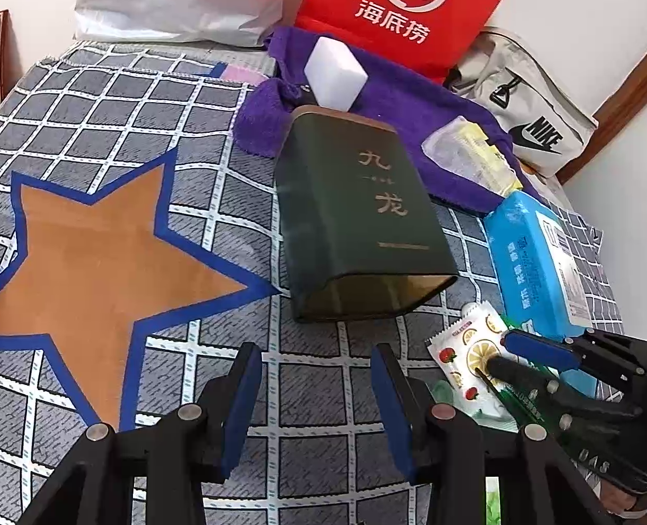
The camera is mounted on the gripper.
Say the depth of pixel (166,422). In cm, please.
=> 6.8
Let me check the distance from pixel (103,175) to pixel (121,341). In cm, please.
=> 11.3
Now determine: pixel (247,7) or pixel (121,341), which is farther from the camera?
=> pixel (247,7)
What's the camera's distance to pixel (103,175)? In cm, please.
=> 16.8
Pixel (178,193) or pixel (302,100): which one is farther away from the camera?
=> pixel (302,100)
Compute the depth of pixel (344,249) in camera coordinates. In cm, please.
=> 13.5
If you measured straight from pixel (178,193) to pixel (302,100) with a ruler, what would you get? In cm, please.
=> 15.5
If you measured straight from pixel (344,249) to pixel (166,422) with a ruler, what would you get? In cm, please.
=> 9.6
